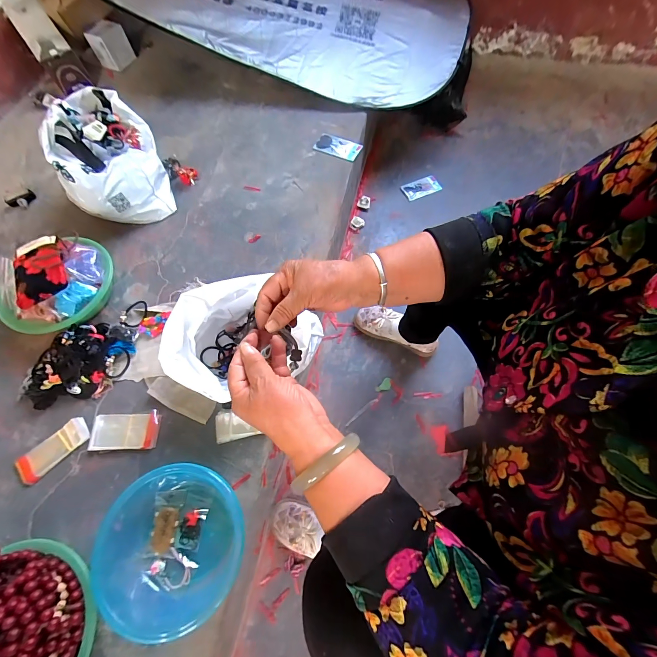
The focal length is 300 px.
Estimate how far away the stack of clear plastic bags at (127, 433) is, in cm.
59.0
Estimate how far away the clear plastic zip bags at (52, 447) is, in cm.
57.9
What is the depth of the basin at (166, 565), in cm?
49.2
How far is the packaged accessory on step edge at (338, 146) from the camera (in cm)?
91.1
